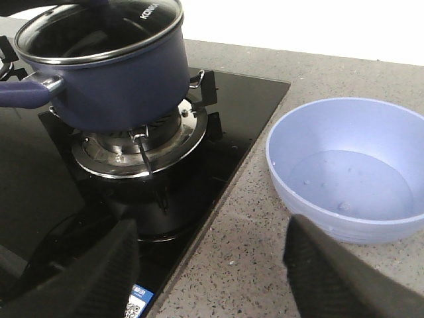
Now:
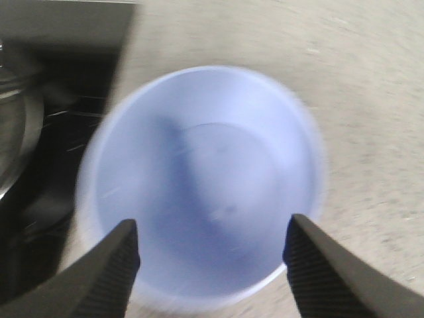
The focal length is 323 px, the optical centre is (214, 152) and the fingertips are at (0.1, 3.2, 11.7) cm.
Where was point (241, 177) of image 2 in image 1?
[373, 189]
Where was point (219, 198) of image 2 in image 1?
[346, 196]
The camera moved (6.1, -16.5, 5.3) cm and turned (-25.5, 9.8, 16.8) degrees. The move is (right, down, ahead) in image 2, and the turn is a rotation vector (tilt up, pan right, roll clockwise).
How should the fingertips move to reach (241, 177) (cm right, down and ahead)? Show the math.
Same point in image 1: (373, 189)
Lens distortion: small
Corrected for the turn = (373, 189) rotated by (25.5, -9.8, -16.8) degrees = (301, 4)
Disparity in y = 4 - 177 = -173 px
Pixels from centre = 4 - 152 = -148 px
Depth = (focal length * move down - pixels from centre * move ahead) / disparity = (323 * (-16.5) - (-148) * 5.3) / (-173) = (-5329.5 - (-784.4)) / (-173) = -4545.1 / (-173) = 26.3 cm
Right of the camera = (x - centre x) * depth / focal length = (241 - 214) * 26.3 / 323 = 2.2 cm
Down from the camera = (y - centre y) * depth / focal length = (177 - 152) * 26.3 / 323 = 2.0 cm
From the fingertips = (right, down, depth) - fingertips = (2.2, 2.0, 26.3) - (0.1, 3.2, 11.7) = (2.1, -1.2, 14.6) cm
Between the fingers? no
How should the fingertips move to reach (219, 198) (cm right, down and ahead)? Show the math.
Same point in image 1: (346, 196)
Lens distortion: small
Corrected for the turn = (346, 196) rotated by (25.5, -9.8, -16.8) degrees = (277, 19)
Disparity in y = 19 - 198 = -179 px
Pixels from centre = 19 - 152 = -133 px
Depth = (focal length * move down - pixels from centre * move ahead) / disparity = (323 * (-16.5) - (-133) * 5.3) / (-179) = (-5329.5 - (-704.9)) / (-179) = -4624.6 / (-179) = 25.8 cm
Right of the camera = (x - centre x) * depth / focal length = (219 - 214) * 25.8 / 323 = 0.4 cm
Down from the camera = (y - centre y) * depth / focal length = (198 - 152) * 25.8 / 323 = 3.7 cm
From the fingertips = (right, down, depth) - fingertips = (0.4, 3.7, 25.8) - (0.1, 3.2, 11.7) = (0.3, 0.5, 14.1) cm
Between the fingers? no
